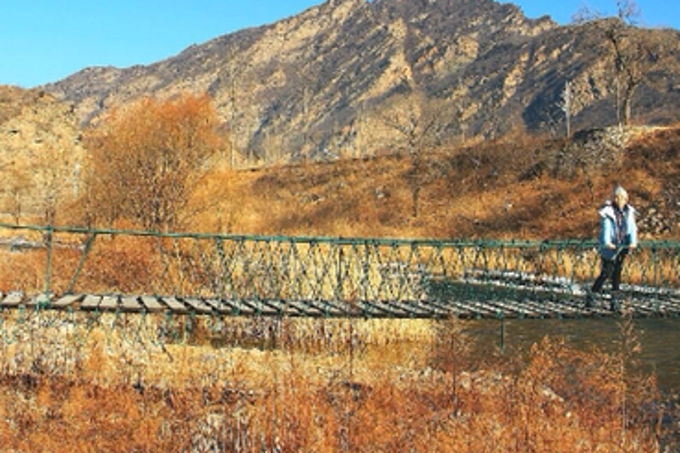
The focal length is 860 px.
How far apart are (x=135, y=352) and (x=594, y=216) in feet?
81.2

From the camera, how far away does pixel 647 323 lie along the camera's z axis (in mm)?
17125

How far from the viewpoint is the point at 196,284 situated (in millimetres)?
15311

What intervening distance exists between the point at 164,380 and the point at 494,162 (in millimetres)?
35682

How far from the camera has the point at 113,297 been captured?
10.5 meters

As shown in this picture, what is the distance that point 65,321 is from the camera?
1165 cm

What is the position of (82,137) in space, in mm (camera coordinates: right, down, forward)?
(-13245, -4595, 43491)

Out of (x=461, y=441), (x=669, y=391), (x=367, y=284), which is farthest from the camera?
(x=367, y=284)

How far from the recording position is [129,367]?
395 inches

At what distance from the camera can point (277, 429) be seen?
278 inches

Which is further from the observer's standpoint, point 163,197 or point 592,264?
point 592,264

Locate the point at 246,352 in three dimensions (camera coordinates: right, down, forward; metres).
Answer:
(-1.31, 1.74, 12.12)

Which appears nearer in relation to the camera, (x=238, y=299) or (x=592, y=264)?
(x=238, y=299)

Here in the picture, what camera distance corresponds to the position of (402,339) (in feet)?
46.5

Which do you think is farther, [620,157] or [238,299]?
[620,157]

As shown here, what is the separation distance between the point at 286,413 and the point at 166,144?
1250cm

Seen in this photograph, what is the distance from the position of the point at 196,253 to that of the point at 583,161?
2604cm

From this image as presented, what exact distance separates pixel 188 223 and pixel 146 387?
984 cm

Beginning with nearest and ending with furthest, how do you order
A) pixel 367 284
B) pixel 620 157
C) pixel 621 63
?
pixel 367 284 → pixel 620 157 → pixel 621 63

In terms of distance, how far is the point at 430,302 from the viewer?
1173 centimetres

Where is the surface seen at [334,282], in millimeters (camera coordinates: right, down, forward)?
(-109, 1015, 15948)

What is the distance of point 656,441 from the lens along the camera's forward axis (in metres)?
6.65

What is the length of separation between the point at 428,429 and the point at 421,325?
24.9 ft
